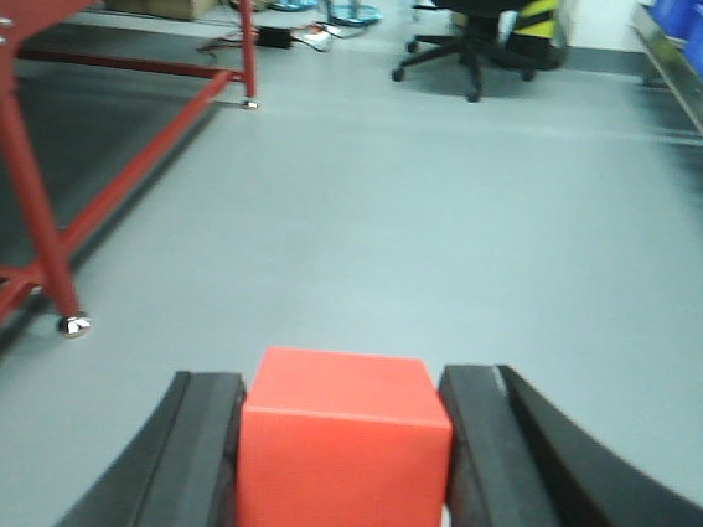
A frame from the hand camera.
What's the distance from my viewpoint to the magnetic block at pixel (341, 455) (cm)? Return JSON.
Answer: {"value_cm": 9.7}
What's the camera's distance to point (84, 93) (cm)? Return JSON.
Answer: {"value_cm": 261.4}
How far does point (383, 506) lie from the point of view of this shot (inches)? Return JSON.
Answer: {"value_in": 3.9}
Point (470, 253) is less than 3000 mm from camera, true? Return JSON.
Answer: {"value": true}
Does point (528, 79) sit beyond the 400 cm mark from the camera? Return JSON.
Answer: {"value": false}
